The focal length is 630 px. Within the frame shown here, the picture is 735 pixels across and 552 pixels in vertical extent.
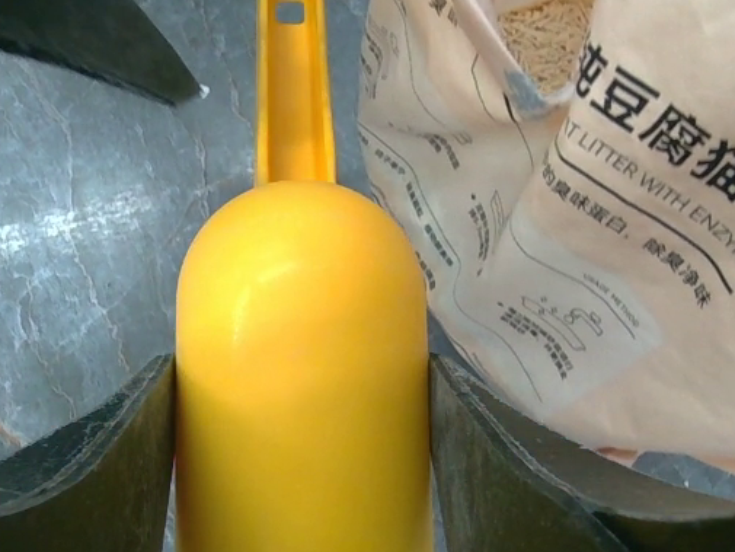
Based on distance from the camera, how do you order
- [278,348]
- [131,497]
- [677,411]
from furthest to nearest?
[677,411] > [278,348] > [131,497]

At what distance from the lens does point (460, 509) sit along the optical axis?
0.381 ft

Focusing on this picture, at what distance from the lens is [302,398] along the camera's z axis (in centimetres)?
12.1

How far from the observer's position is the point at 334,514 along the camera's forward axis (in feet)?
0.39

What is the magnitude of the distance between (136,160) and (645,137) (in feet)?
0.86

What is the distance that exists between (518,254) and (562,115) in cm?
4.4

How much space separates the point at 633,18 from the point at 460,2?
0.05m

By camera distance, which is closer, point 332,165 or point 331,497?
point 331,497

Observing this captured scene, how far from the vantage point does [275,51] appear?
19.3cm

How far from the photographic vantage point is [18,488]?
0.07m

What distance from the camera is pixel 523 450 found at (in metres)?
0.09

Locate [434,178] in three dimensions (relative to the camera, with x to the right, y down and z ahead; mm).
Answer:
(25, -37, 241)

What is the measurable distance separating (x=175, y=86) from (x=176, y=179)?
5.17 inches

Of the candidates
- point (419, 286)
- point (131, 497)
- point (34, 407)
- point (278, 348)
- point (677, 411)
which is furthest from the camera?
point (34, 407)

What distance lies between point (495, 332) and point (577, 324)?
3.8cm

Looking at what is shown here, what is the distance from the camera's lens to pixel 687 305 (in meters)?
0.16

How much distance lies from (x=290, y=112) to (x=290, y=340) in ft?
0.28

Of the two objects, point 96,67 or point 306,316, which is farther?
point 96,67

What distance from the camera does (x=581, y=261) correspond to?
7.06 inches

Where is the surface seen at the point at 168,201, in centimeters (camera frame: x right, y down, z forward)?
(-10.6, -3.9, 32.6)

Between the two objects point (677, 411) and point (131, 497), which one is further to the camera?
point (677, 411)

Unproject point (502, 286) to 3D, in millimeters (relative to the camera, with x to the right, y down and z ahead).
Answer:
(43, 3, 208)

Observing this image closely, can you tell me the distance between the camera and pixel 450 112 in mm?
197
